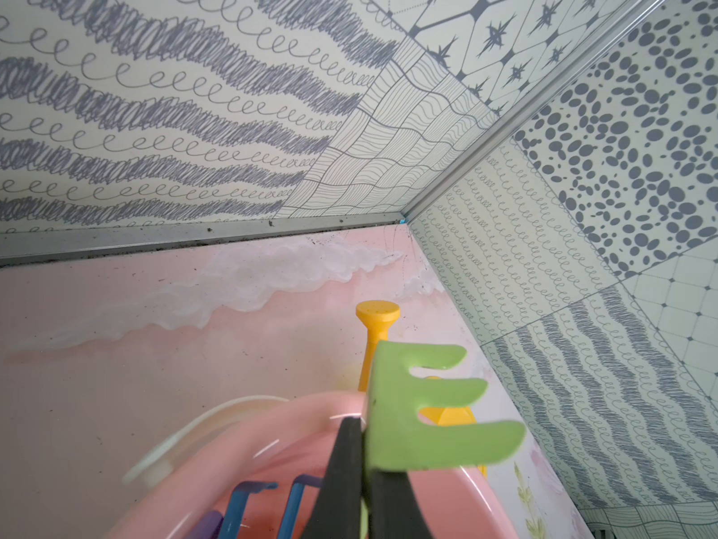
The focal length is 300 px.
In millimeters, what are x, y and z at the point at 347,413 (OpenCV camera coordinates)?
(-5, 53, 120)

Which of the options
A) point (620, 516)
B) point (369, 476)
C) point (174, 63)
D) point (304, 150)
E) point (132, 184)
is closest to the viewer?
point (369, 476)

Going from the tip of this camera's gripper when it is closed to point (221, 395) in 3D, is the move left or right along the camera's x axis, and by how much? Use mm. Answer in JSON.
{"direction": "left", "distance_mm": 124}

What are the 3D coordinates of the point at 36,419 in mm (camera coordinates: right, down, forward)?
(-205, 89, 197)

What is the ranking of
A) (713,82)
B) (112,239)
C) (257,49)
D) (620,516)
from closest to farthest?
(257,49) → (112,239) → (713,82) → (620,516)

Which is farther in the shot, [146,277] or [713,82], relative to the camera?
[713,82]

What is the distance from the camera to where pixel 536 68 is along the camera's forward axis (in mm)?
482

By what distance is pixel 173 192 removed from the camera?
0.299 meters

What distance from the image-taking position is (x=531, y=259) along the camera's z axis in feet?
2.000

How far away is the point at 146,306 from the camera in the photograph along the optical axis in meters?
0.268

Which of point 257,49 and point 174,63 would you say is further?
point 257,49

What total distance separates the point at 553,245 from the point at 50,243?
717 millimetres

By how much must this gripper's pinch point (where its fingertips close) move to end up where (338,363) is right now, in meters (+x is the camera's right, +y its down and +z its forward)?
(-0.026, 0.058, 0.275)

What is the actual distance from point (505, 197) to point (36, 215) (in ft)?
2.249

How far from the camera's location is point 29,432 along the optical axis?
0.193 metres

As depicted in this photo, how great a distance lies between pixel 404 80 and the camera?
33.3cm

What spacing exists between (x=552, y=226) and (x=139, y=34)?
64.6 centimetres

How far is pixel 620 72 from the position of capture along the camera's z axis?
48.6 cm

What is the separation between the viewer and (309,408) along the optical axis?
0.378 ft

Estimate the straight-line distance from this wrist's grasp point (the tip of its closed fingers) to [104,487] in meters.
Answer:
0.215

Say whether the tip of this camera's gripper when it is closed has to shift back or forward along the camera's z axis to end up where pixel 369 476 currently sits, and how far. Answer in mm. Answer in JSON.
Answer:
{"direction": "back", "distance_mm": 24}

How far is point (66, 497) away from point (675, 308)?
0.762 metres

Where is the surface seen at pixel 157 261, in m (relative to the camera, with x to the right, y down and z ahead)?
(-0.193, -0.008, 0.292)

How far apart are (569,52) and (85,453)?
2.501 ft

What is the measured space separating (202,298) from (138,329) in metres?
0.058

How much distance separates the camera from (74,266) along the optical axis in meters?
0.249

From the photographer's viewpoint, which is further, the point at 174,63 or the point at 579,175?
the point at 579,175
